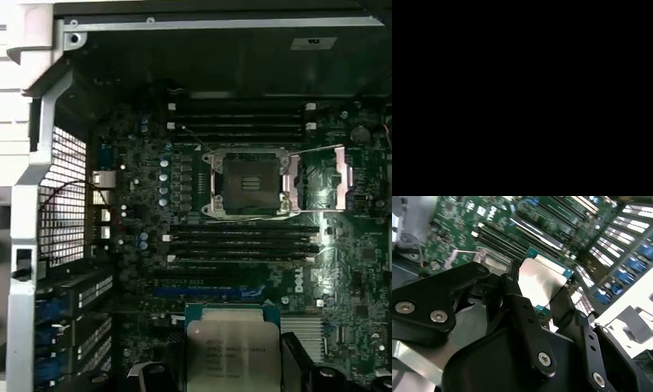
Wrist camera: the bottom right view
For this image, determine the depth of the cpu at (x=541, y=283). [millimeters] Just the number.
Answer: 147
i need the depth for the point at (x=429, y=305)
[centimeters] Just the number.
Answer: 6.8
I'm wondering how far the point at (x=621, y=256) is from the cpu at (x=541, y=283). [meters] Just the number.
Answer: 0.154
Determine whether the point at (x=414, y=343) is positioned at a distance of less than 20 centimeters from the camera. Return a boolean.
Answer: true
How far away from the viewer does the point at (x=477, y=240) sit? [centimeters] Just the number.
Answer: 31.4
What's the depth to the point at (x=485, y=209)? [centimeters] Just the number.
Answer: 28.7
